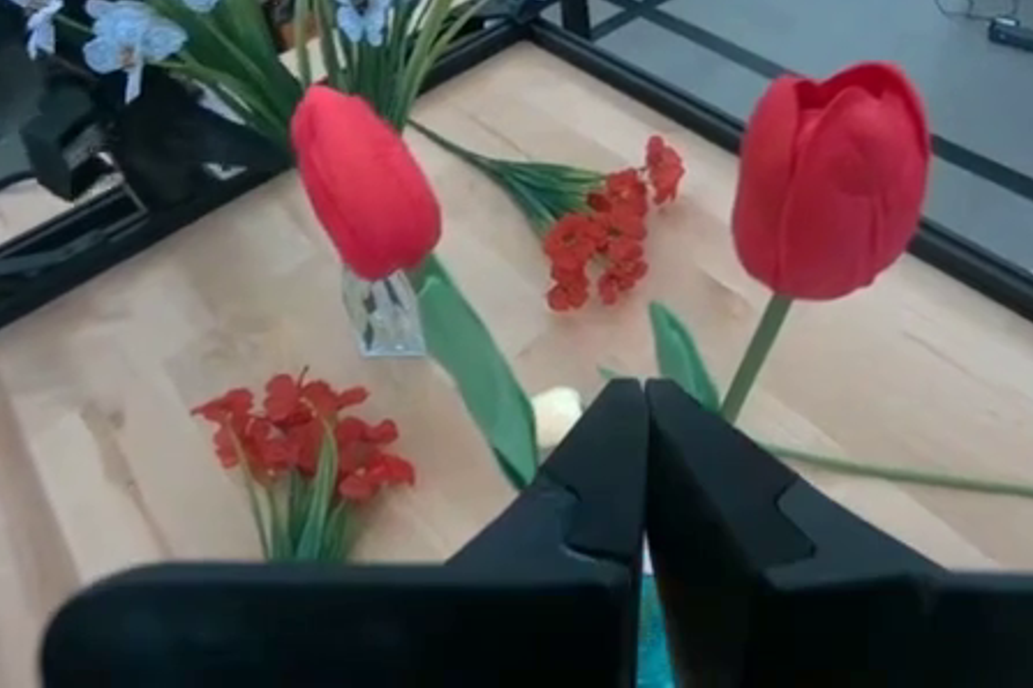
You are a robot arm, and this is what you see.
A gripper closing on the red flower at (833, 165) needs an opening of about 3.2 cm.
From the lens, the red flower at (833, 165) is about 12.6 cm away.
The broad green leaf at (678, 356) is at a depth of 18.3 cm.
